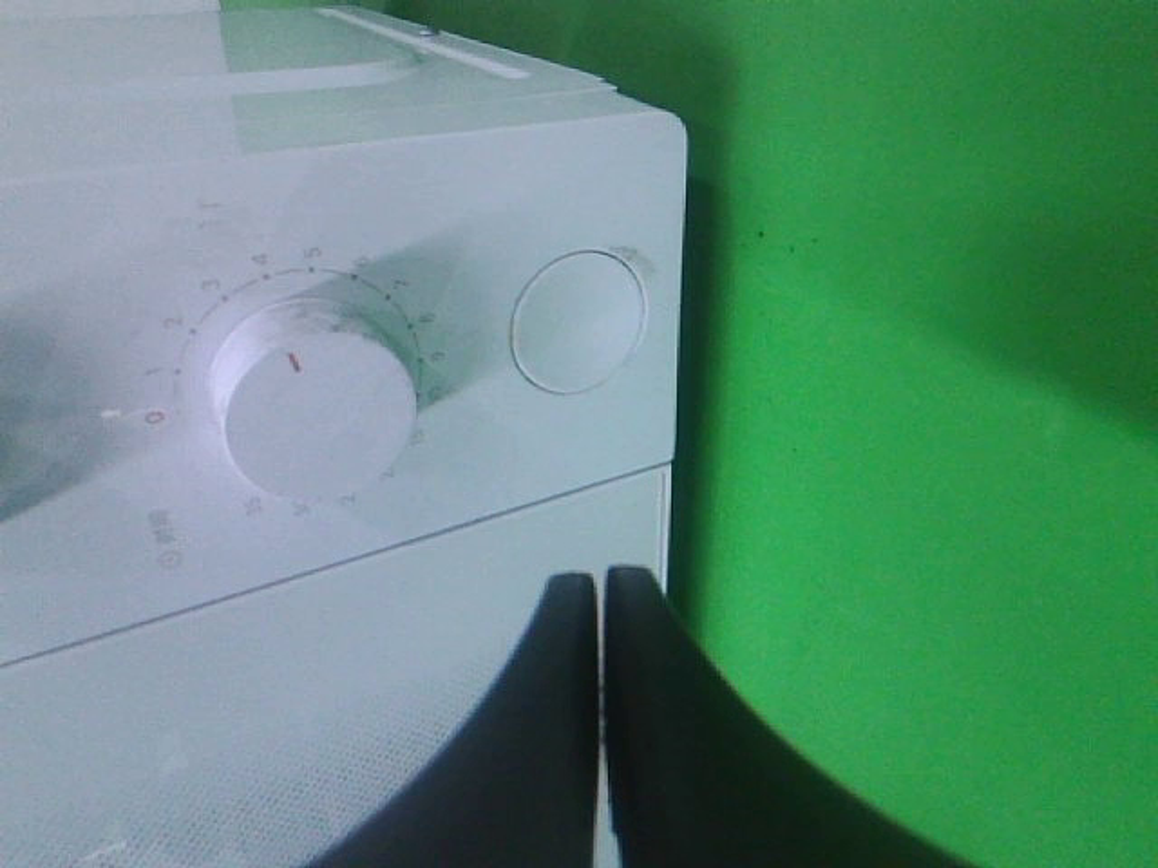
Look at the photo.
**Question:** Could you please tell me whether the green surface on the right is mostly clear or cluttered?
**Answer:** Mostly clear

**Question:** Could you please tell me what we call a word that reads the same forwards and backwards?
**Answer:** A palindrome

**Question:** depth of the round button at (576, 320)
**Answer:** 20.5 cm

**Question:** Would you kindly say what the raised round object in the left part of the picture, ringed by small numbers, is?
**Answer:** It is a white control knob with a small red mark on it.

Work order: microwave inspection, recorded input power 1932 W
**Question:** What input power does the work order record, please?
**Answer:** The work order records an input power of 1932 W.

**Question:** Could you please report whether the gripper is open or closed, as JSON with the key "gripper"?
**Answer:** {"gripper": "closed"}

